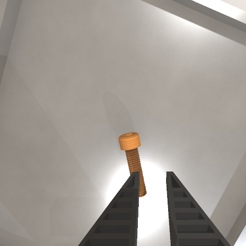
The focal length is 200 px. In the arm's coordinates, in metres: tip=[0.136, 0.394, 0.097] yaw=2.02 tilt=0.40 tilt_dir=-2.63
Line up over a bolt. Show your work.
Bolt: pixel (133, 156)
Going straight down, the gripper lands at: (154, 146)
Error right in the image ≈ -0.017 m
Error up in the image ≈ -0.004 m
Image right, in the arm's axes = (cos(yaw), sin(yaw)) = (cos(2.02), sin(2.02)) = (-0.434, 0.901)
Image up, in the arm's axes = (-sin(yaw), cos(yaw)) = (-0.901, -0.434)
Move = error right × image right + error up × image up = -0.017 × (-0.434, 0.901) + (-0.004) × (-0.901, -0.434) = (0.011, -0.014) m
New position = tip + move = (0.136, 0.394) + (0.011, -0.014) = (0.147, 0.380) m
Length of the move = √(0.011² + (-0.014)²) = 0.018 m
Lined up to begin with (within 0.02 m)? 0.018 < 0.02, so yes
